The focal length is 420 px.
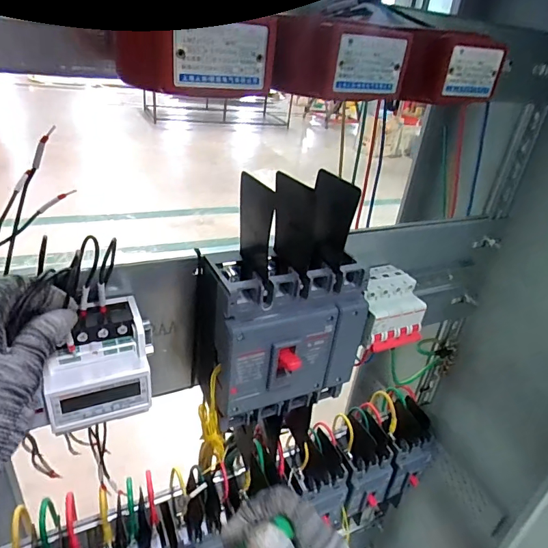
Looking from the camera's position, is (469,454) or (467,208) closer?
(467,208)

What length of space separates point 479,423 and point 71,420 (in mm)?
628

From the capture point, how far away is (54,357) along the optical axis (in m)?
0.321

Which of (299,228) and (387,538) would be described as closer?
(299,228)

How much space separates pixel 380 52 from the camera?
0.239 meters

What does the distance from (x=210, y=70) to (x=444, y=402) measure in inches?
27.14

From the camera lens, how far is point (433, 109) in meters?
0.604

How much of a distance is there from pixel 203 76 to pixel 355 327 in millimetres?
274

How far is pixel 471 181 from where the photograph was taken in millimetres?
558

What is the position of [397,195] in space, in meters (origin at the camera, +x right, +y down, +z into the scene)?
(0.200, -0.128, 0.686)

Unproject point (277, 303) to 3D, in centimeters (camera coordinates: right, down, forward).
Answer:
(0.3, 2.5, 36.3)

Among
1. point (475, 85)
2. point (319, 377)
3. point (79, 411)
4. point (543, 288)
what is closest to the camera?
point (475, 85)

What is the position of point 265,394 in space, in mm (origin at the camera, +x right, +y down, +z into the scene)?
(-8, 112, 395)

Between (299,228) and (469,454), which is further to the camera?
(469,454)

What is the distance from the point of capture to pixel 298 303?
37.1cm

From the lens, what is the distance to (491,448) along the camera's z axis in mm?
682

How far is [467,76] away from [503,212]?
33.1 cm

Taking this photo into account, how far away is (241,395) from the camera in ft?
1.254

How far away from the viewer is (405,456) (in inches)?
25.54

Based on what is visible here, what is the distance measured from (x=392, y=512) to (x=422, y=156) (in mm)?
697

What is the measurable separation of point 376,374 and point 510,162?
483 millimetres

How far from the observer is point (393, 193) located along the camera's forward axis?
0.691 m

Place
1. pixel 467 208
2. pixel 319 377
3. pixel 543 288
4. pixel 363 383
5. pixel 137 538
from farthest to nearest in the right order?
pixel 363 383
pixel 543 288
pixel 467 208
pixel 137 538
pixel 319 377
